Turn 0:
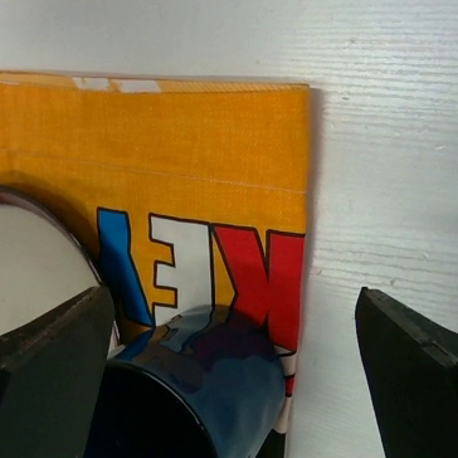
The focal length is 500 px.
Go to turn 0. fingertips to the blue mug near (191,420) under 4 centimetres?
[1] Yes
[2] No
[2]
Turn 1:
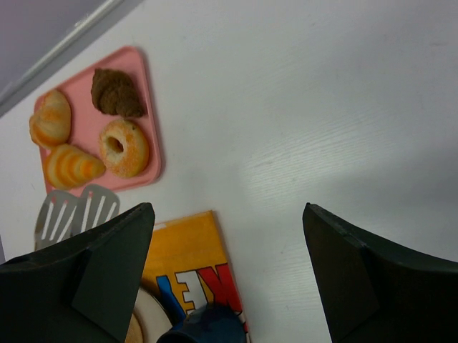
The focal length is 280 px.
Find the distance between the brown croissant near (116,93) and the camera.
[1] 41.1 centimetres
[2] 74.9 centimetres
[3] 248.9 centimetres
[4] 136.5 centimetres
[1]
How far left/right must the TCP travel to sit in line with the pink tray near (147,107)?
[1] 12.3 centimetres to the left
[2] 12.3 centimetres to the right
[1]
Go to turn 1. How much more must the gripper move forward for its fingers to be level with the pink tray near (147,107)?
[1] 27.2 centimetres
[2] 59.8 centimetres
[1]
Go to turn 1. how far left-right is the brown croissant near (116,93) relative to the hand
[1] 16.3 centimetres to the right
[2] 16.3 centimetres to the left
[2]
